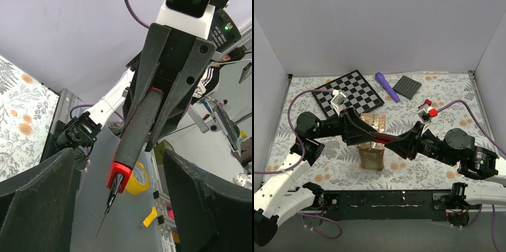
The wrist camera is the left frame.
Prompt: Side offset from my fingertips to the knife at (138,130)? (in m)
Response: right: 0.015 m

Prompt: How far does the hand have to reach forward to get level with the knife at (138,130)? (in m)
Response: 0.016 m

